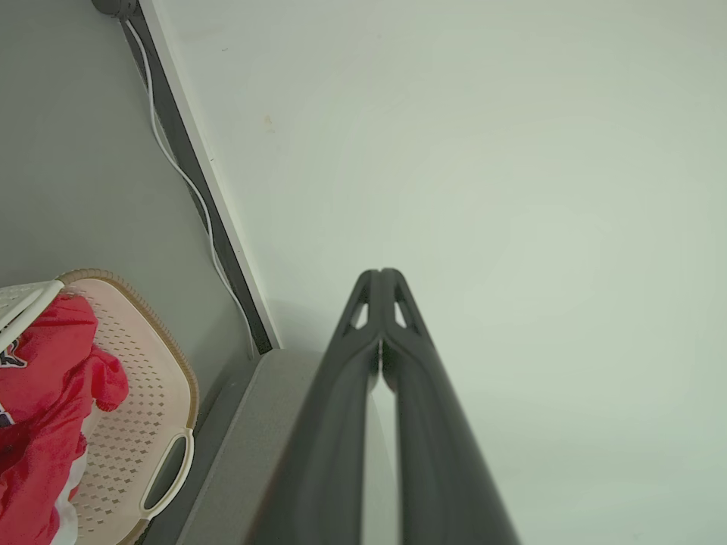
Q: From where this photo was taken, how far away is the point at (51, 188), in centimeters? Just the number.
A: 42.1
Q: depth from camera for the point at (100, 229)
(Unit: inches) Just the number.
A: 19.2
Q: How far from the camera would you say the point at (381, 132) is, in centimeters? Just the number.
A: 56.0
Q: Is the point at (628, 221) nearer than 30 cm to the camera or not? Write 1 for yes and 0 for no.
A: 0
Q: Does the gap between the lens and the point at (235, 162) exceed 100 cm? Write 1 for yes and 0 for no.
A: 0
